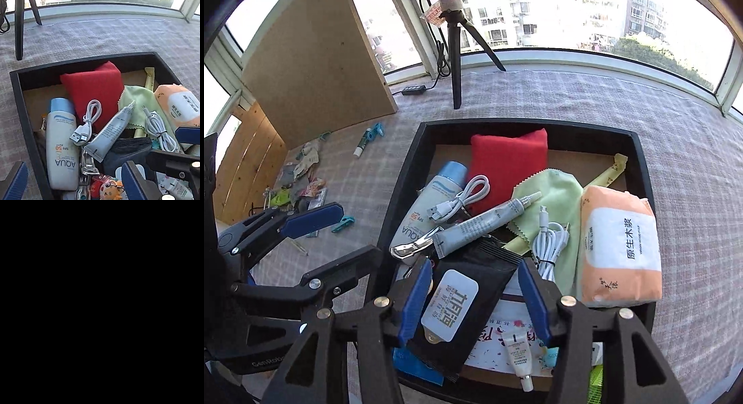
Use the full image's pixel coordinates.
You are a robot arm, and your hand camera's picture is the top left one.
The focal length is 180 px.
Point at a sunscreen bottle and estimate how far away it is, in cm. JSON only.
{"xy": [62, 143], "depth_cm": 22.9}
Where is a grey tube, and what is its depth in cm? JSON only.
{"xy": [111, 130], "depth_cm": 23.2}
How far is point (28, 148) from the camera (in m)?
0.21
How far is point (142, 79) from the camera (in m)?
0.37
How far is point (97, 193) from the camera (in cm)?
20.1
